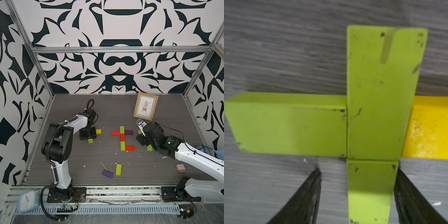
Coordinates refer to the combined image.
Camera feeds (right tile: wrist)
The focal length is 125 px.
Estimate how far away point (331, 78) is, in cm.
6.7
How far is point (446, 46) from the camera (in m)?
0.06
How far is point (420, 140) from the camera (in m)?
0.06
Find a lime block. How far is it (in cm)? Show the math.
Pixel: (371, 190)
Edges: (348, 191), (393, 193)
Apparent size = √((393 - 348)² + (193 - 191)²) = 45 px
Real size ≈ 2.8 cm
Distance from the camera = focal length × real size / apparent size = 125 × 2.8 / 45 = 7.8 cm
